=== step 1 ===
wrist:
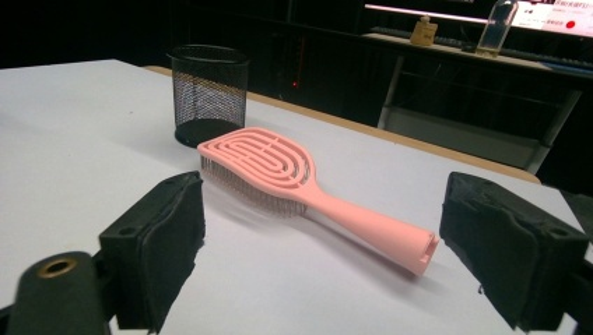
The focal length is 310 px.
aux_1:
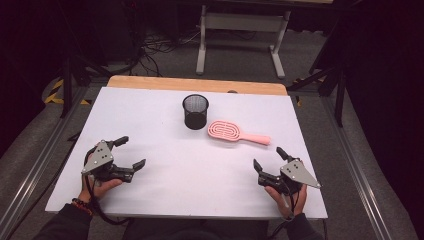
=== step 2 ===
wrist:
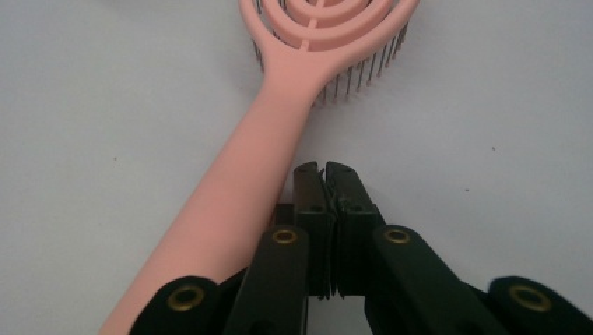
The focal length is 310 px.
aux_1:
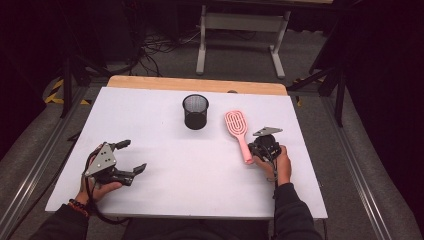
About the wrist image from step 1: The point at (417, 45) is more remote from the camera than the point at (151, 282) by 42 inches.
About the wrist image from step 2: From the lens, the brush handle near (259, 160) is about 3 inches away.
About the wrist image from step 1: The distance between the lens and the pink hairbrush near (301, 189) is 10 inches.
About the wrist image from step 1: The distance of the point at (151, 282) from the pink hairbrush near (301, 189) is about 7 inches.
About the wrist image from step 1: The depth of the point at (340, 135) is 17 inches.
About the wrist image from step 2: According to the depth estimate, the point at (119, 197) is 5 inches from the camera.
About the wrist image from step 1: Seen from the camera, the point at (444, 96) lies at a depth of 63 inches.
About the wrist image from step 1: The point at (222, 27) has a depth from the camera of 65 inches.
